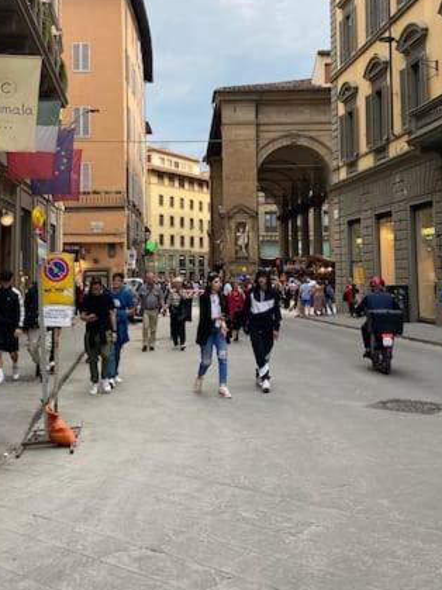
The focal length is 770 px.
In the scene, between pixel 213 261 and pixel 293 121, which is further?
pixel 213 261

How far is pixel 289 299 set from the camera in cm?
4342

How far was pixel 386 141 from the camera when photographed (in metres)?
29.2

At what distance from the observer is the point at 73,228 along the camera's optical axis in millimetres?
45940

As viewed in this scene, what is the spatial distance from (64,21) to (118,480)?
4504 cm

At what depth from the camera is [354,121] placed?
110 ft

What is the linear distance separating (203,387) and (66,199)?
1362 cm

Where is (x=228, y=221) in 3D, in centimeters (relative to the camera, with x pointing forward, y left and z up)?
(5200, -52, 497)

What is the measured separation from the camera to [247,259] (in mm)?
51757

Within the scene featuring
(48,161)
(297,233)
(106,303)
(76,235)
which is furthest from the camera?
(297,233)

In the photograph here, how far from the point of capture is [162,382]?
12675mm

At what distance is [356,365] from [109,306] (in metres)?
5.91

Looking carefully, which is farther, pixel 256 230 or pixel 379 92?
pixel 256 230

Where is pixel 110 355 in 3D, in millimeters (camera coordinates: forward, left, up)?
(11512, 1644, -890)

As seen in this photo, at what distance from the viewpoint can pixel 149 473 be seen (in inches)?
262

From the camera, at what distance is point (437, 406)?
10.2 metres

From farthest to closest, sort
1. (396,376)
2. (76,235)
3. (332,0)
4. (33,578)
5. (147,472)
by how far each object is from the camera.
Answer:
(76,235), (332,0), (396,376), (147,472), (33,578)

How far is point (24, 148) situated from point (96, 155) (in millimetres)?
33239

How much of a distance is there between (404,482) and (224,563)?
2.34 metres

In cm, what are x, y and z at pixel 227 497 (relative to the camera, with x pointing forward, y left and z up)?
(592, -4, -150)

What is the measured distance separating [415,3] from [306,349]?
47.0ft

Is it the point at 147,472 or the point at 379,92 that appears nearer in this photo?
the point at 147,472

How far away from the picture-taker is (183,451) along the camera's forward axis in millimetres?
7482
